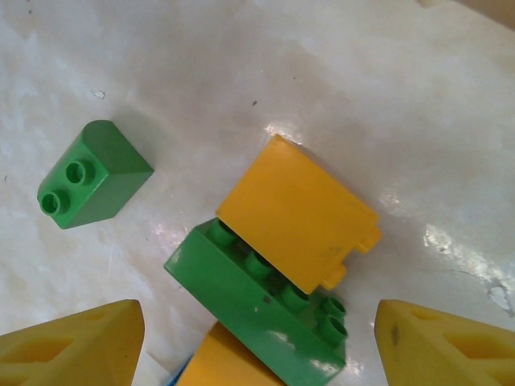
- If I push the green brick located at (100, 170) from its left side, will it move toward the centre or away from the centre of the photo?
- toward the centre
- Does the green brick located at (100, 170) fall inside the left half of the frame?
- yes
